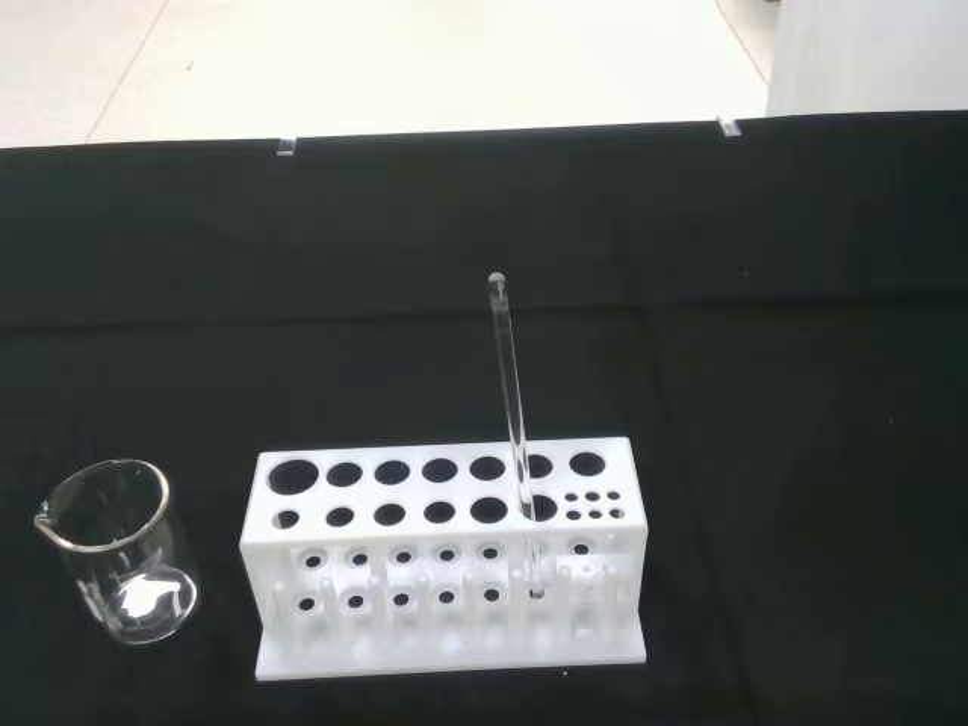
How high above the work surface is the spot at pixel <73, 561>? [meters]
Its height is 0.085 meters.

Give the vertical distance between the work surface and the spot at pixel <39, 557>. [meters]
It's 0.000 meters up.

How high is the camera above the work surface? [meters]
The camera is at 0.497 meters.

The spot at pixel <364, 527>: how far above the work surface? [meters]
Its height is 0.089 meters.

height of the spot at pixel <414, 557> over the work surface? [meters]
Its height is 0.067 meters.

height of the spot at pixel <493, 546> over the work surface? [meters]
Its height is 0.075 meters.

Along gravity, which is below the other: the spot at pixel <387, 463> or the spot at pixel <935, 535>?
It's the spot at pixel <935, 535>.

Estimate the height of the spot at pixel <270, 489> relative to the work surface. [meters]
It's 0.087 meters up.

